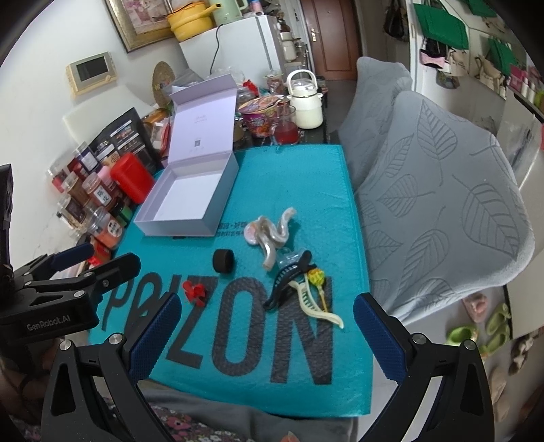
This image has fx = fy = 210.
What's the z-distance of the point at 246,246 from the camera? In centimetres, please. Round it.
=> I'd say 40cm.
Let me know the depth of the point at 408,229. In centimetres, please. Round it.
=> The point at 408,229 sits about 36cm away.
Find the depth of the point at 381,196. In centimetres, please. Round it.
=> 46cm or so.
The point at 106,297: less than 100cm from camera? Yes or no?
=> yes
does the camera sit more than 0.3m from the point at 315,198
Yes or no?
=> yes
